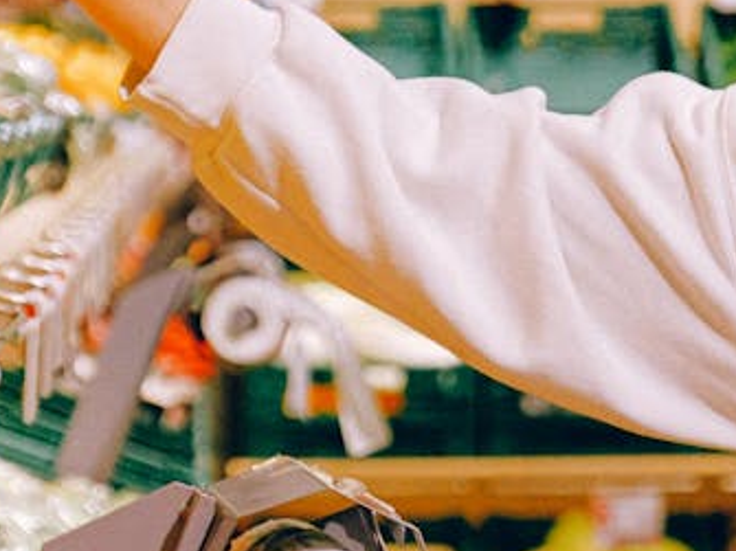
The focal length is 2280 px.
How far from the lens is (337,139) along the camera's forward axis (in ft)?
5.12

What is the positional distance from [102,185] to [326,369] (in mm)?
1786

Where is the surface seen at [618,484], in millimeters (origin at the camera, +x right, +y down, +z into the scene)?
(492, 413, 4491)

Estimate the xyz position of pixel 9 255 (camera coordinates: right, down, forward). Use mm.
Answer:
(-250, -14, 1679)

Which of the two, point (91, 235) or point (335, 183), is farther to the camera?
point (91, 235)

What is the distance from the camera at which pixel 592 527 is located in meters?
4.57

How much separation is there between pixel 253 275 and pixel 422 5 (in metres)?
1.73

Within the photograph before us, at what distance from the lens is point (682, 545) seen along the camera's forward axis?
4.60m

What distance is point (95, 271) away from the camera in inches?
96.3

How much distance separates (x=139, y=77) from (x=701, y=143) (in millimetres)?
423

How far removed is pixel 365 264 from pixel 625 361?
205mm

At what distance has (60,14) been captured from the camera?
13.1 feet

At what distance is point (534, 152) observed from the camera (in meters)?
1.64

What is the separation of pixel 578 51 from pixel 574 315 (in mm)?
3072

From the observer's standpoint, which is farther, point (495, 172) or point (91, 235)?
point (91, 235)

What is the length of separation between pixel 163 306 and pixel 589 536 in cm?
215

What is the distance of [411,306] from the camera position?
1630 mm

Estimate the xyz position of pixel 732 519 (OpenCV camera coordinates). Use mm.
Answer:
(744, 502, 4637)

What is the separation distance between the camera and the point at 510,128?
1.65 m

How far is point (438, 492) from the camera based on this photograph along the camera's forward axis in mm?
4622
